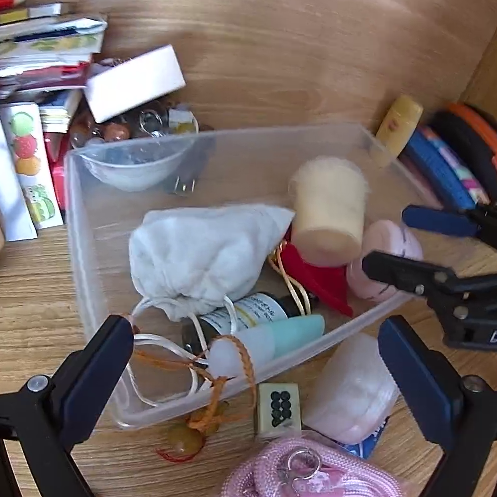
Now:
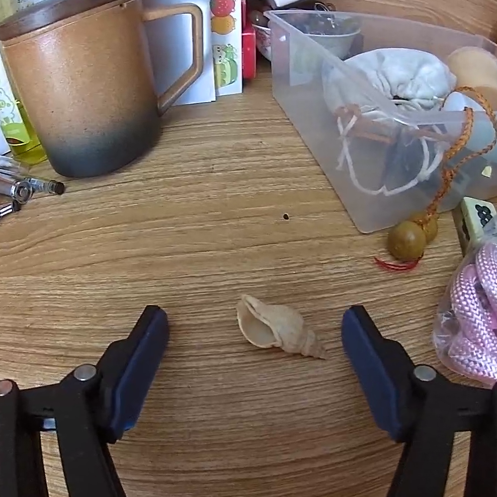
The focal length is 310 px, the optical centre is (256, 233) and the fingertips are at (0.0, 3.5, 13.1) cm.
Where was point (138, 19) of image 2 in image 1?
out of view
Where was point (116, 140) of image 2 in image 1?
out of view
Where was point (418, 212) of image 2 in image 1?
[195, 411]
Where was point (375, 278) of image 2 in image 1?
[158, 464]
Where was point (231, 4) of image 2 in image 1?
[33, 143]
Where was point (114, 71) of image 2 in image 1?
out of view
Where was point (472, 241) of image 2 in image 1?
[258, 434]
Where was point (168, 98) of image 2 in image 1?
out of view
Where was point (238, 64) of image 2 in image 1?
[53, 200]
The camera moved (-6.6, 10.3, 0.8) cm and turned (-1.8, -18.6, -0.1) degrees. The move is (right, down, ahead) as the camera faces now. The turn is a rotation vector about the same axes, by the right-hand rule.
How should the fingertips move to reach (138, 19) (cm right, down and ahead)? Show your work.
Same point in image 1: out of view, so can't triangulate
Depth: about 12.9 cm
Right of the camera: about -6.4 cm
Down from the camera: about -11.5 cm
Offset = (right, down, depth) - fingertips = (-6.4, -11.5, 12.9) - (0.0, 3.5, 13.1) = (-6.4, -15.0, -0.2) cm
Between the fingers? no
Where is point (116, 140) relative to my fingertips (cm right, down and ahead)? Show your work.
Same point in image 1: out of view, so can't triangulate
Depth: about 16.2 cm
Right of the camera: about -8.1 cm
Down from the camera: about -5.4 cm
Offset = (right, down, depth) - fingertips = (-8.1, -5.4, 16.2) - (0.0, 3.5, 13.1) = (-8.1, -8.9, 3.1) cm
Between the fingers? no
